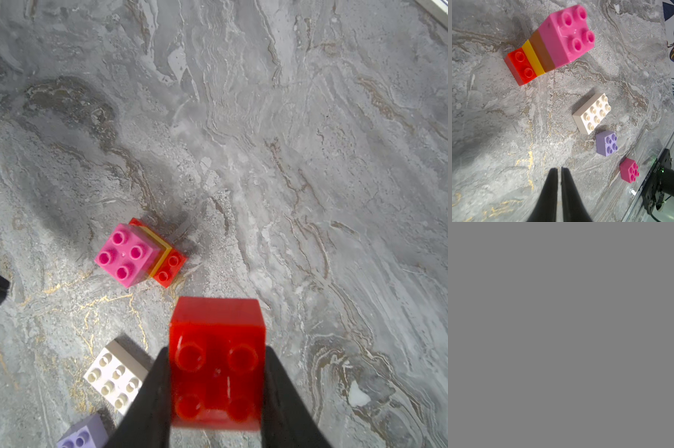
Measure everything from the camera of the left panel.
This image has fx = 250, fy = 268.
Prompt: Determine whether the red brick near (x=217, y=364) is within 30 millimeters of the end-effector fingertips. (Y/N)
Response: Y

